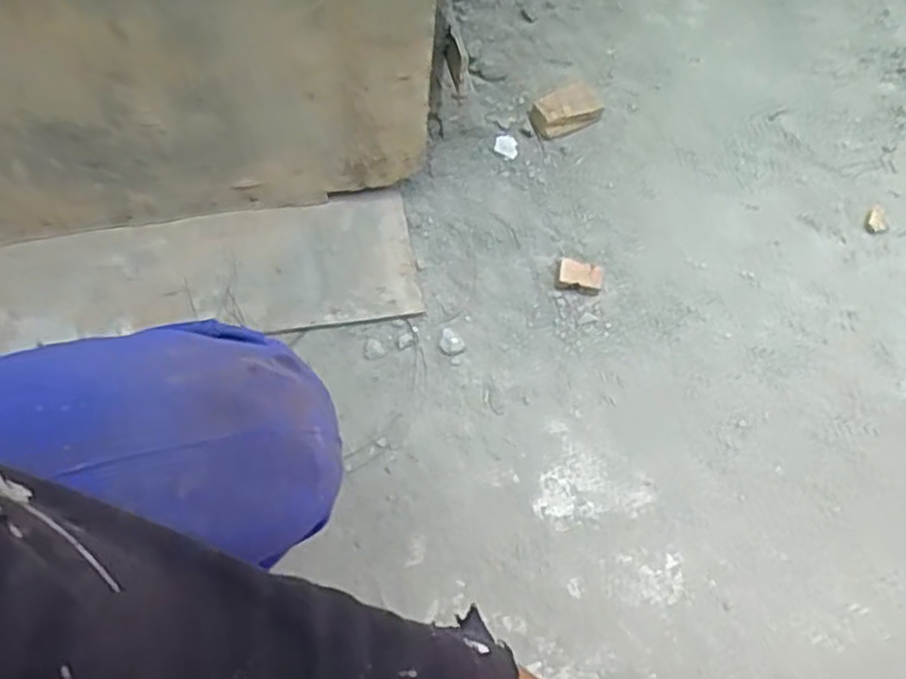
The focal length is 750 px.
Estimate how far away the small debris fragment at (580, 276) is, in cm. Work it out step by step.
Endpoints: (558, 270), (603, 277)
True size ≈ 5.3 cm
Size in the image = √((603 - 558)² + (277 - 270)²) = 46 px
Depth = focal length × true size / size in the image = 750 × 5.3 / 46 = 86.4 cm
